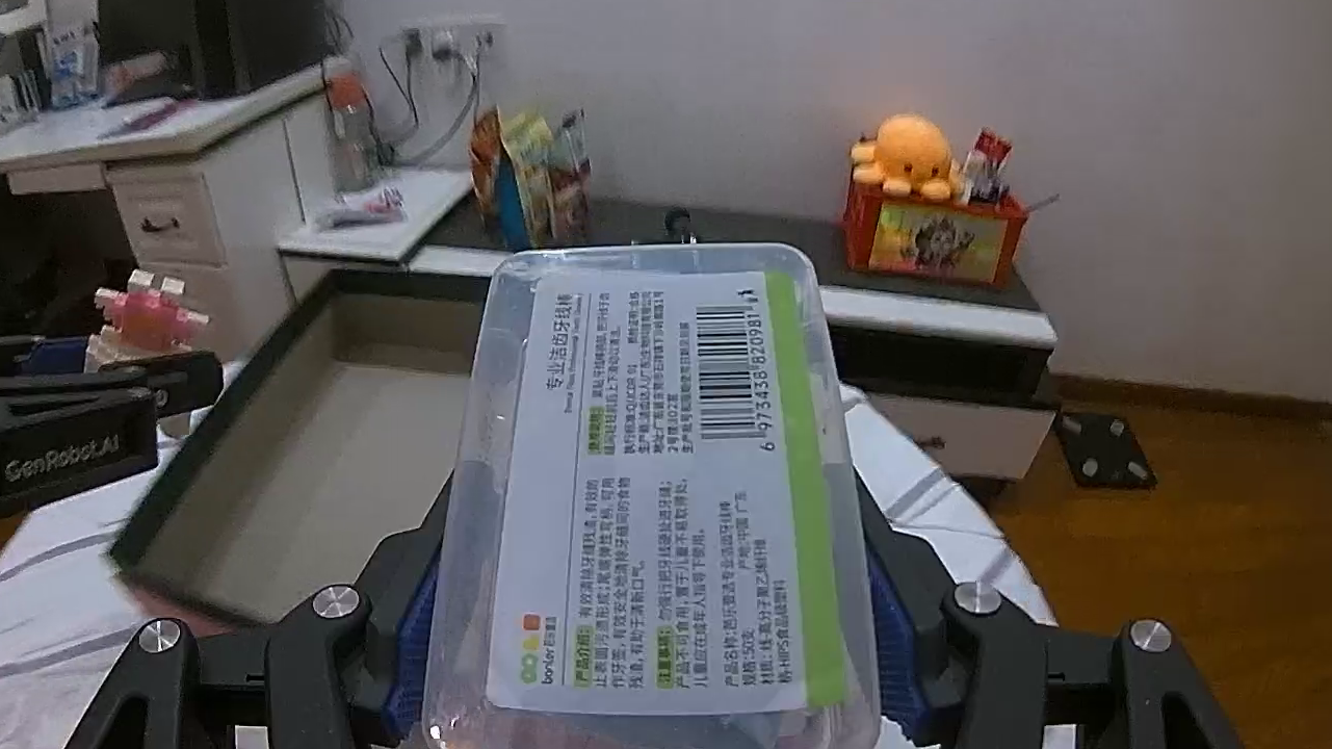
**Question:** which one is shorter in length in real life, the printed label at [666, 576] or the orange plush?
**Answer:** the printed label

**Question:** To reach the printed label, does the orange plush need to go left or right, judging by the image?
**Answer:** left

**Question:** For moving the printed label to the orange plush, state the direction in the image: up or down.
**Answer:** up

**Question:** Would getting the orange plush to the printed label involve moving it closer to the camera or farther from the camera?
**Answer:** closer

